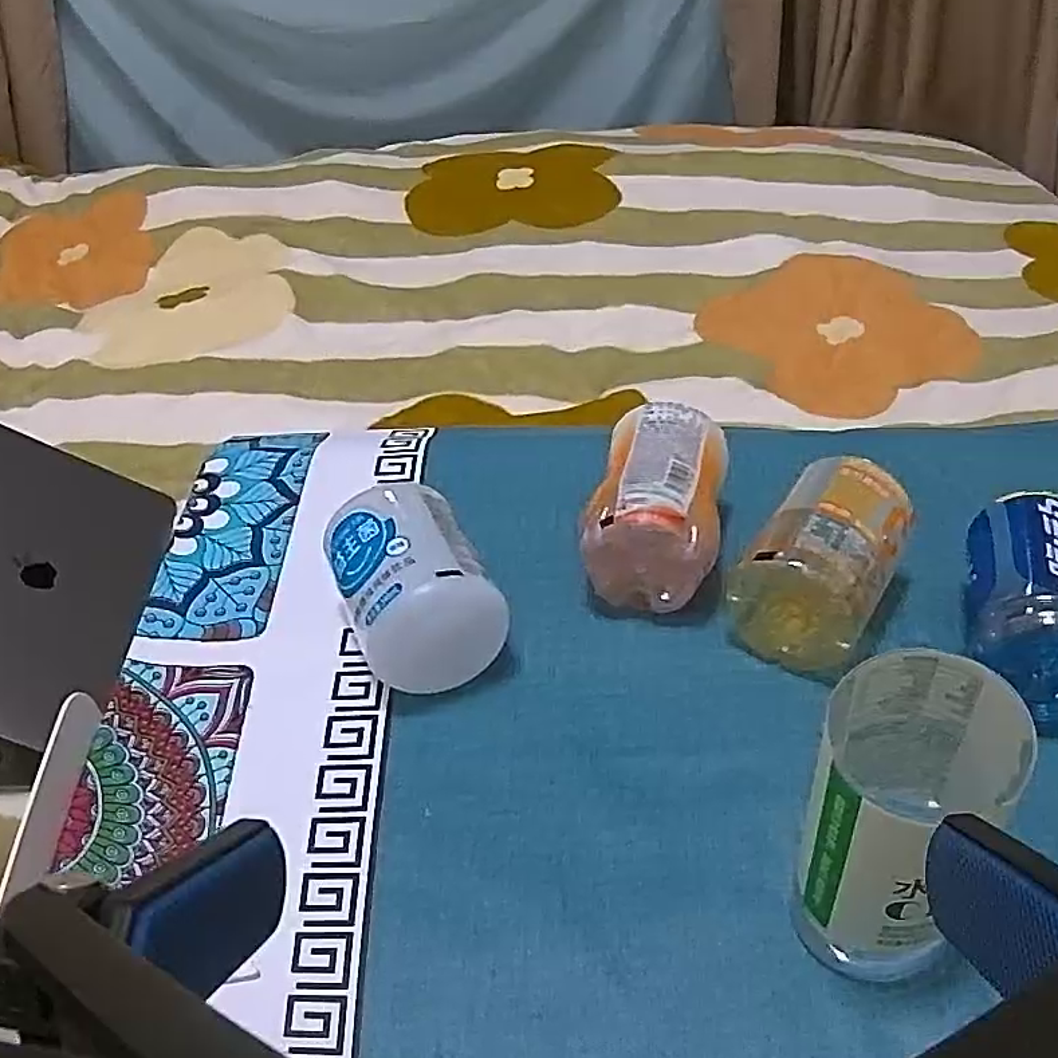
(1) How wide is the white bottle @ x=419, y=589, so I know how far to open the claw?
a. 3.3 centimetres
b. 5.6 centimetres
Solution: b
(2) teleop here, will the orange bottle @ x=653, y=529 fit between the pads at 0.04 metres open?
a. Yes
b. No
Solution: b
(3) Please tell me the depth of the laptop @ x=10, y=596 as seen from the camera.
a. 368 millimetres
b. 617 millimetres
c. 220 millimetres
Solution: b
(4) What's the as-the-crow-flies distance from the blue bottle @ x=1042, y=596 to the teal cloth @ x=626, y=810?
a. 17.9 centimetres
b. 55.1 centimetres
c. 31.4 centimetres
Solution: a
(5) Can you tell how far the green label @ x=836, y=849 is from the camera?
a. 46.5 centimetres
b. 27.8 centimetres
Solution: b
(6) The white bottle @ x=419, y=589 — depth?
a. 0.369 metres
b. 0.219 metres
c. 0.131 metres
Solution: a
